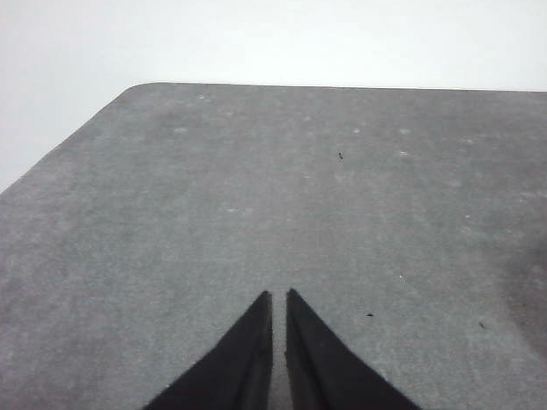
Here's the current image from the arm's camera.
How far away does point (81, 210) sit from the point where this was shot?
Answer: About 37.9 centimetres
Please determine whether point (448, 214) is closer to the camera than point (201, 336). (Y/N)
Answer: N
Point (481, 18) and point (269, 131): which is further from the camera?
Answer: Point (481, 18)
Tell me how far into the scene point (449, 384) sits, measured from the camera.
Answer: About 22.9 centimetres
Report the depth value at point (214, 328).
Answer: About 26.3 centimetres
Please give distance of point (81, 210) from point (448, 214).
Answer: About 34.5 centimetres
